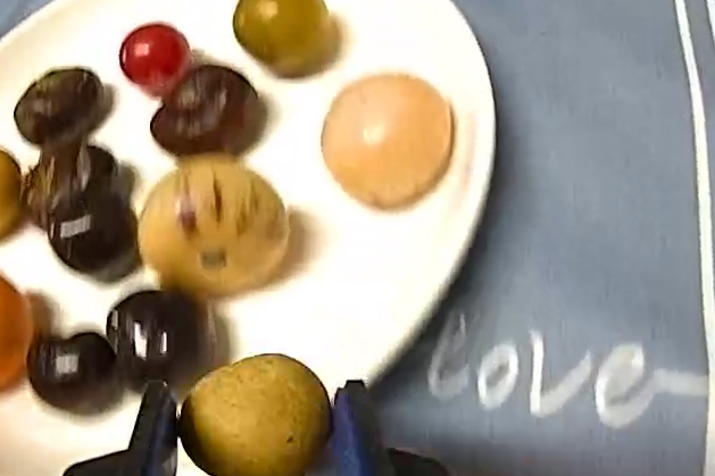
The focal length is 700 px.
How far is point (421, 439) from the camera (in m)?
0.18
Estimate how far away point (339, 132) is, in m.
0.22
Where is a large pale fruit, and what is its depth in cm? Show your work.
Position in the image: (389, 141)
Edges: (340, 187), (437, 89)
Apparent span = √((437 - 340)² + (187 - 89)²) = 138 px
True span ≈ 4.3 cm
Distance from the camera = focal length × true span / apparent span = 700 × 4.3 / 138 = 21.8 cm
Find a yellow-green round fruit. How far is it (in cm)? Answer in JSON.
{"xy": [258, 417], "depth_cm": 11.7}
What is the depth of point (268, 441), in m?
0.12
